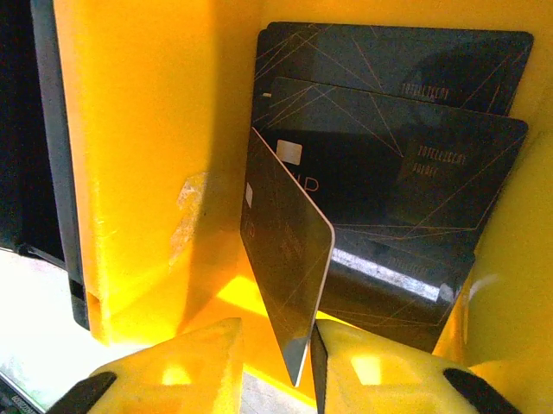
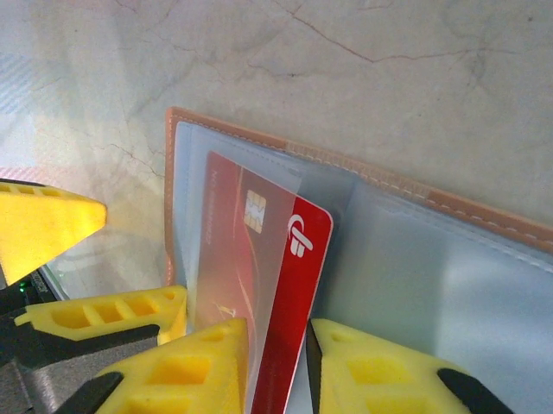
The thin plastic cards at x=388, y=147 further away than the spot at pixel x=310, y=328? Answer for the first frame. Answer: yes
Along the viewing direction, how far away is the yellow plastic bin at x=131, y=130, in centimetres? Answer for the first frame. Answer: ~9.2 cm
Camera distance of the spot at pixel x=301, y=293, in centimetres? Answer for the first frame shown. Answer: ~9.2 cm
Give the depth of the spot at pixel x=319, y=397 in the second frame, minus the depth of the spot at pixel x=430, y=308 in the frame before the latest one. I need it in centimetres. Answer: -6.0 cm
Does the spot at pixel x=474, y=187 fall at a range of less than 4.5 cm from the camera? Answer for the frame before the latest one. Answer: no
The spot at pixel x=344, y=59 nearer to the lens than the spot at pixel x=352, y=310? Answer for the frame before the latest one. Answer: yes
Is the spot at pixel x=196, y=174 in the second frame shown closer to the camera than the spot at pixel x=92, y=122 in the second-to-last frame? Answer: no
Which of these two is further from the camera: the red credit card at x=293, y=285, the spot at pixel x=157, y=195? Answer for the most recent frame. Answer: the spot at pixel x=157, y=195
